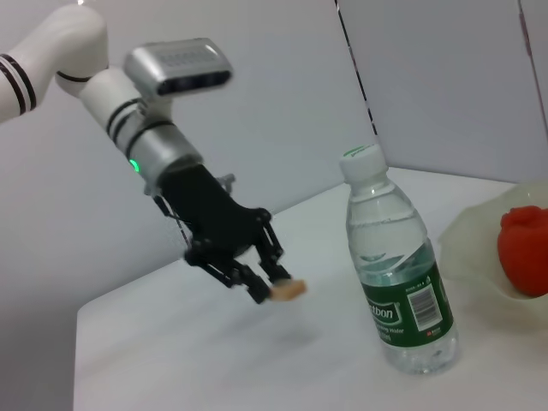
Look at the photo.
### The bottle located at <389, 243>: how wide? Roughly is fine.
Approx. 6 cm.

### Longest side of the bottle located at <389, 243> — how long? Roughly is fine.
Approx. 18 cm.

